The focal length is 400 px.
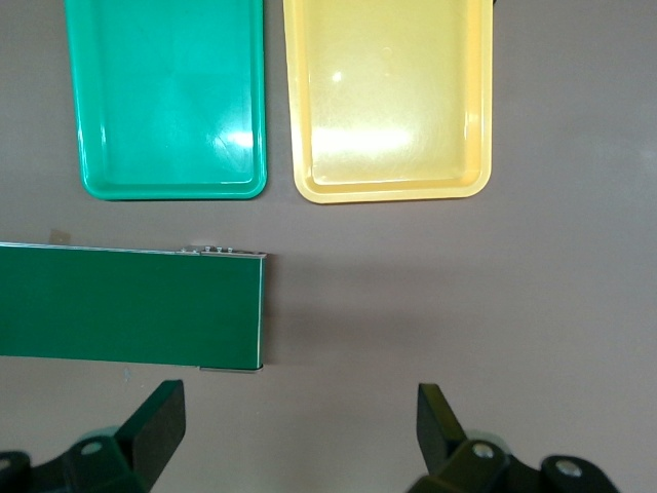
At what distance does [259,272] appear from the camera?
1.679 feet

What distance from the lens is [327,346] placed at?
0.590 metres

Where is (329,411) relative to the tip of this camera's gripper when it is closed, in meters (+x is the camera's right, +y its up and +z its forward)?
(0.008, -0.189, 0.441)

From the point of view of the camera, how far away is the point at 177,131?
21.63 inches

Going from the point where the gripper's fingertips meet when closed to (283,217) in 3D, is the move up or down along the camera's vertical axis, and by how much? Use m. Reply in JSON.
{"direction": "up", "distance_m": 0.104}

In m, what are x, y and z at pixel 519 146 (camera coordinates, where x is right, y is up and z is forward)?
(0.262, 0.141, 0.549)

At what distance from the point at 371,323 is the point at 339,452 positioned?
214mm

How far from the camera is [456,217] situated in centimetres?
56.3

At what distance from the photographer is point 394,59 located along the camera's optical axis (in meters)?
0.534

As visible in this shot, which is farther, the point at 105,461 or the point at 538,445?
the point at 538,445

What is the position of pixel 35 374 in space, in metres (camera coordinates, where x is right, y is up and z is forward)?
(-0.450, -0.192, 0.599)

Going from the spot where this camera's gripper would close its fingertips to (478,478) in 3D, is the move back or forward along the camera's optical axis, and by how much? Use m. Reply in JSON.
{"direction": "back", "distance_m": 0.069}

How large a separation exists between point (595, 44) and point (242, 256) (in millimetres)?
548

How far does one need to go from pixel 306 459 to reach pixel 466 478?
0.594 m

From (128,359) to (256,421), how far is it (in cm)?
21.1

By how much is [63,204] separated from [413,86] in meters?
0.521

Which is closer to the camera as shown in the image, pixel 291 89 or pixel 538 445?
pixel 291 89

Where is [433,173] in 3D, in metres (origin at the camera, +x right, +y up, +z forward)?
(0.144, 0.105, 0.556)

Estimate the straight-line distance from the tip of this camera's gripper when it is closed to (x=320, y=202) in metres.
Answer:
0.394

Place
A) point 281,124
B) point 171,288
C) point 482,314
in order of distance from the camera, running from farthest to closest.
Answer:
point 482,314 > point 281,124 > point 171,288

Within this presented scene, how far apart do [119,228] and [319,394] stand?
1.254 ft

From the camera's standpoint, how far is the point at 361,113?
0.544 meters

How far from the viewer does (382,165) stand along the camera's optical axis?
55.5cm

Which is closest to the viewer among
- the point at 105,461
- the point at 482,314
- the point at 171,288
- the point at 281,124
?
the point at 105,461

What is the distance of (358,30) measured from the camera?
1.734 ft

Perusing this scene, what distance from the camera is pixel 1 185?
560 millimetres

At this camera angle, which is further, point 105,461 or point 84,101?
point 84,101
